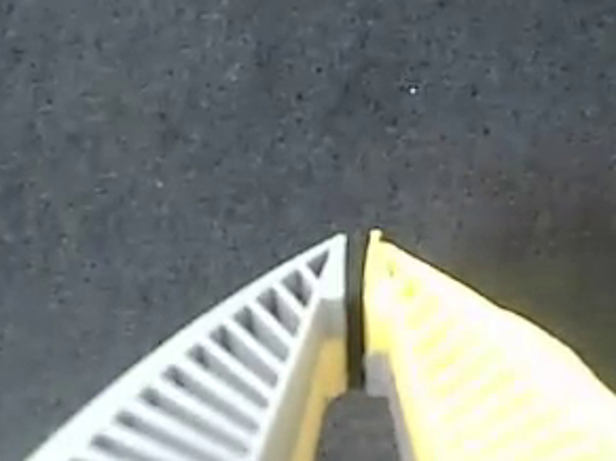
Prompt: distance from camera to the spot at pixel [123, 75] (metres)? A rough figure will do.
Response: The spot at pixel [123, 75] lies at roughly 0.17 metres from the camera.

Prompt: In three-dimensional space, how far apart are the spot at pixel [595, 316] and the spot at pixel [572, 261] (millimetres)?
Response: A string stretched from the spot at pixel [595, 316] to the spot at pixel [572, 261] would measure 9 millimetres.

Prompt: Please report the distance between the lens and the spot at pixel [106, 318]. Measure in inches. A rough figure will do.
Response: Relative to the camera, the spot at pixel [106, 318] sits at a depth of 7 inches.

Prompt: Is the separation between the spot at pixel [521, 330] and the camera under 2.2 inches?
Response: no

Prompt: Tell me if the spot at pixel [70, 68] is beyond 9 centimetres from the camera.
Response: yes

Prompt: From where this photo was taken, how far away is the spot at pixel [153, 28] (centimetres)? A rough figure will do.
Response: From the lens, the spot at pixel [153, 28] is about 17 centimetres away.

